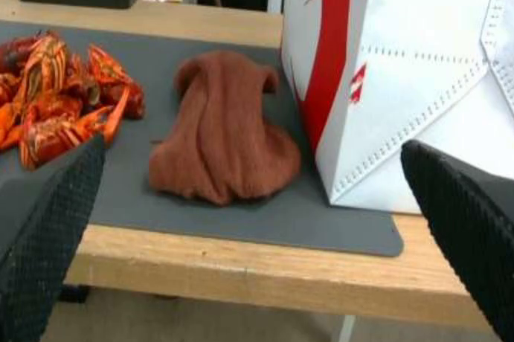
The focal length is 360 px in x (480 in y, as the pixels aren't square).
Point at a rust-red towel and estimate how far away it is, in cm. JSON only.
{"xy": [225, 131], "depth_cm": 28.8}
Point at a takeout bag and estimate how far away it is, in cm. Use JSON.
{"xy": [429, 27], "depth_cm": 24.7}
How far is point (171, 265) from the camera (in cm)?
23.8
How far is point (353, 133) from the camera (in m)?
0.270
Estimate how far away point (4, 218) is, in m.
0.077
